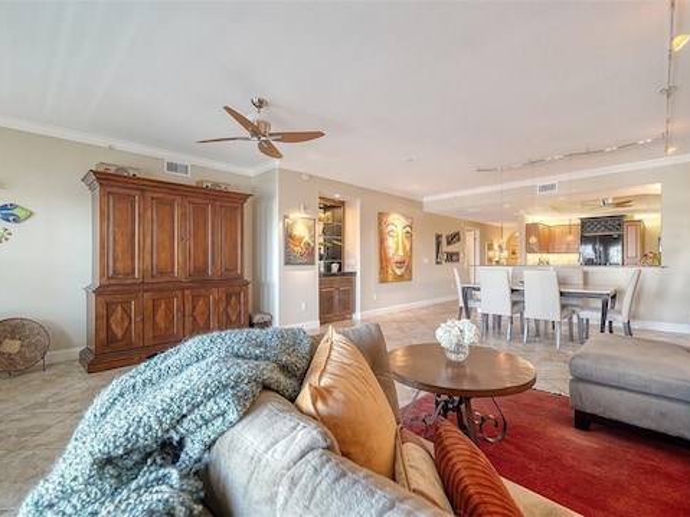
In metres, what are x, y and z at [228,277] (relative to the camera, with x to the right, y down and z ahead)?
(-1.50, 0.24, 4.53)

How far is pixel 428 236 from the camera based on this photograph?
7.84 m

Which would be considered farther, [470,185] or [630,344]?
[470,185]

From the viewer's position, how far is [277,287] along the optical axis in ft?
16.5

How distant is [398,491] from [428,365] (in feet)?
5.33

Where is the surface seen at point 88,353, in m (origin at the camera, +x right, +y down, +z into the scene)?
(-2.69, 1.00, 3.75)

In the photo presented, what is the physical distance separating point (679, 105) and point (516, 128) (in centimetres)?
139

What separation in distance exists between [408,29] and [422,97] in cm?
89

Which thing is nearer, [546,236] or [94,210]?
[94,210]

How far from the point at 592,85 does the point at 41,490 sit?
380cm

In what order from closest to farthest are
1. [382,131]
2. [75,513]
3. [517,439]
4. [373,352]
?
[75,513] < [373,352] < [517,439] < [382,131]

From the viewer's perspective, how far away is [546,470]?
178cm

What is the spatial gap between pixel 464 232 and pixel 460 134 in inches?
227

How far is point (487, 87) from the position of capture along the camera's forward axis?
2735 millimetres

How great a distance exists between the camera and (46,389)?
3149mm

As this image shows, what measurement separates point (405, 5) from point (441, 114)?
1.50 meters

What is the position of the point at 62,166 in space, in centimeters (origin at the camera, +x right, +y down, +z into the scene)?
(-312, -103, 396)

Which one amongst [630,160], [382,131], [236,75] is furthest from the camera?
[630,160]

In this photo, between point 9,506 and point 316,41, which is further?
point 316,41

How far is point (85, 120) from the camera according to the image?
3.63m

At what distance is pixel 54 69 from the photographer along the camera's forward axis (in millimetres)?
2719

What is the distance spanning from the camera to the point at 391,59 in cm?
241

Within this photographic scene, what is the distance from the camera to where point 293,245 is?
5206 mm
